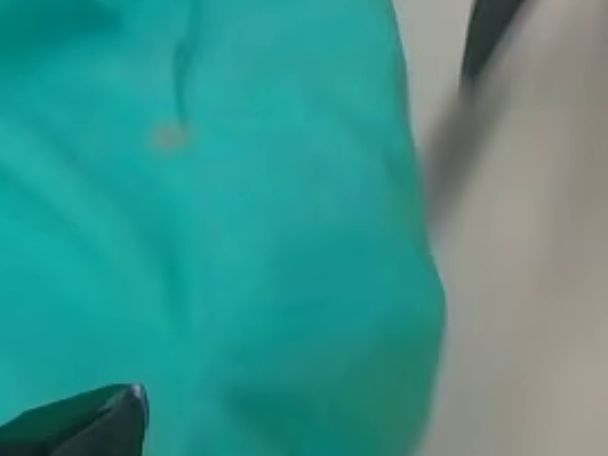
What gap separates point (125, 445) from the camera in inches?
3.65

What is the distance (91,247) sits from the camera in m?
0.17

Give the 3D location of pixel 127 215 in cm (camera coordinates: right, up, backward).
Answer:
(-3.4, 0.2, -17.4)

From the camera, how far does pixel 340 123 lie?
18.0 centimetres

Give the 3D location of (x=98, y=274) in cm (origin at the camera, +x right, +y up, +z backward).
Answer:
(-3.8, -0.9, -16.7)

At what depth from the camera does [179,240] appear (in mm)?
166

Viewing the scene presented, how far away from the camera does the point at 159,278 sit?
0.16 metres

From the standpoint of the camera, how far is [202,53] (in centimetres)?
19.5

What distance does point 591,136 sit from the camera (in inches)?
8.94

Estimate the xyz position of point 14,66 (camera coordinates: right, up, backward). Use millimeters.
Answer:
(-63, 35, -205)

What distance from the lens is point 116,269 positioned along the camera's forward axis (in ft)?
0.54

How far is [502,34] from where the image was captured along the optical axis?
0.672ft
